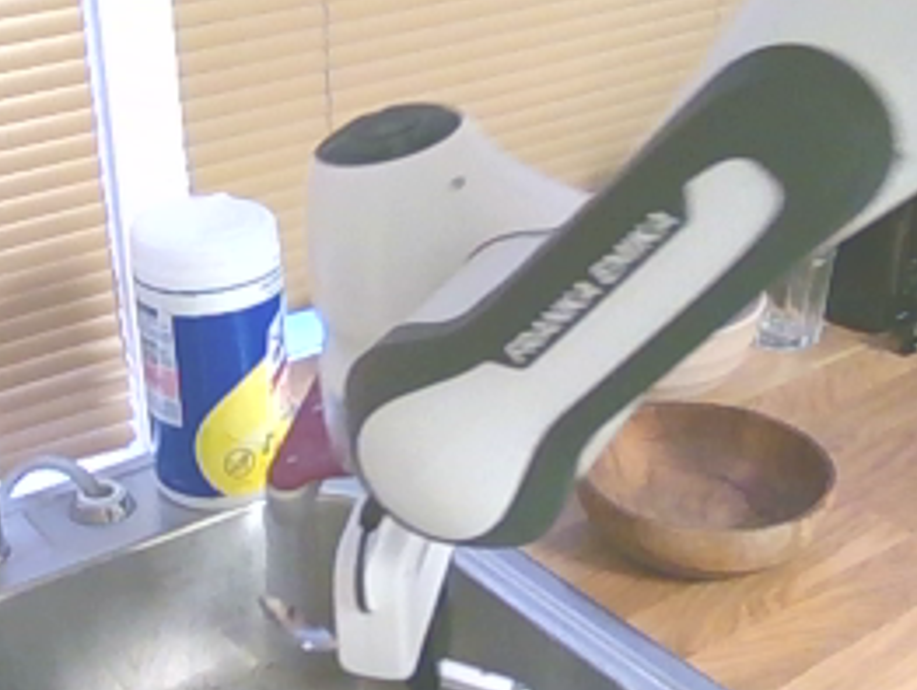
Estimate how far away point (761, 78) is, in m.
0.430
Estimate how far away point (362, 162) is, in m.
0.610
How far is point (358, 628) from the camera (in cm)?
66.7
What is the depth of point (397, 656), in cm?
66.8
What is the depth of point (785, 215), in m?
0.438
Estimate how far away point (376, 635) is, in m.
0.665
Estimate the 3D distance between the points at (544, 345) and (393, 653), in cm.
23.4
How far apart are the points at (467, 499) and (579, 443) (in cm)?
5.1
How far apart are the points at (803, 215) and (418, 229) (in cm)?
20.5
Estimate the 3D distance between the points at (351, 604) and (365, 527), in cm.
4.4
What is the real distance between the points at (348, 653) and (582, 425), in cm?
22.8
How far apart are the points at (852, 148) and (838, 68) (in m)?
0.025
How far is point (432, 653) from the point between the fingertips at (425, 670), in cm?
3.3
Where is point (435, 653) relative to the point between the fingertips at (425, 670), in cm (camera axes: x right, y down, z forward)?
0.3, -1.8, -2.9
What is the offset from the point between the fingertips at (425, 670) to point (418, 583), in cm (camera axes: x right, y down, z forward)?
-1.7, -7.7, -12.6
